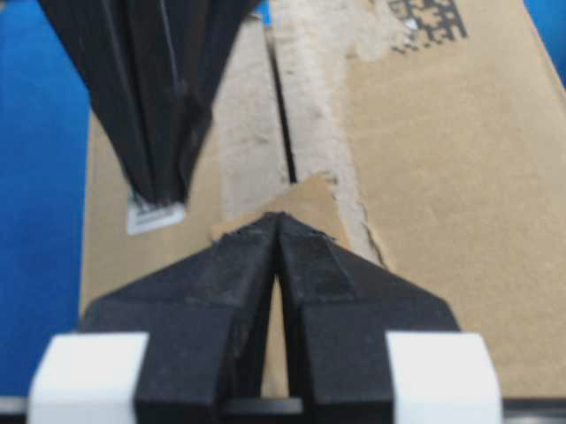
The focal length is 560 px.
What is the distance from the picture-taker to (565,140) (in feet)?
0.614

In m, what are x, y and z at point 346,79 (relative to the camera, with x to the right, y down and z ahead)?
(0.030, -0.051, 0.226)

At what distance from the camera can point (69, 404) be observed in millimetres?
60

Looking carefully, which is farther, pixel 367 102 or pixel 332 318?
pixel 367 102

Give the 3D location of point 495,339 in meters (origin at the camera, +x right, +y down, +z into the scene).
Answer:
(0.066, 0.039, 0.166)

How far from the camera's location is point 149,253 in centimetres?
22.9

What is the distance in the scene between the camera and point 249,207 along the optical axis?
21.7cm

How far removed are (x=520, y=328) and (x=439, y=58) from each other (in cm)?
10.9

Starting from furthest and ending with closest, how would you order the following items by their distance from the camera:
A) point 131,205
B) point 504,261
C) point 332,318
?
point 131,205, point 504,261, point 332,318

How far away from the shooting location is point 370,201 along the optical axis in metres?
0.199

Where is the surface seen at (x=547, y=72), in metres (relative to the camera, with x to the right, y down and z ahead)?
(0.100, -0.049, 0.203)

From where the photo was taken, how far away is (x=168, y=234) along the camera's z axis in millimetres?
230

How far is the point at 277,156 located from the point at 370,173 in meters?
0.039

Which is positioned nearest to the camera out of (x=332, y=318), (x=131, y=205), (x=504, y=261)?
(x=332, y=318)

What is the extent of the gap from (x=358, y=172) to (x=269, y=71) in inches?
2.66

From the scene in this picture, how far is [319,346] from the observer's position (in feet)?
0.218

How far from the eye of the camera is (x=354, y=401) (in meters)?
0.059

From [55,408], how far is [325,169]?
0.160m

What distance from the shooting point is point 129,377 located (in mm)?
62

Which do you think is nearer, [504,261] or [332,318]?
[332,318]

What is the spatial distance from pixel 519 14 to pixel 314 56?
0.082 metres

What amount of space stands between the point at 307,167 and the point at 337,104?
30 millimetres

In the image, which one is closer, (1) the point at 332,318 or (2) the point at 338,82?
(1) the point at 332,318
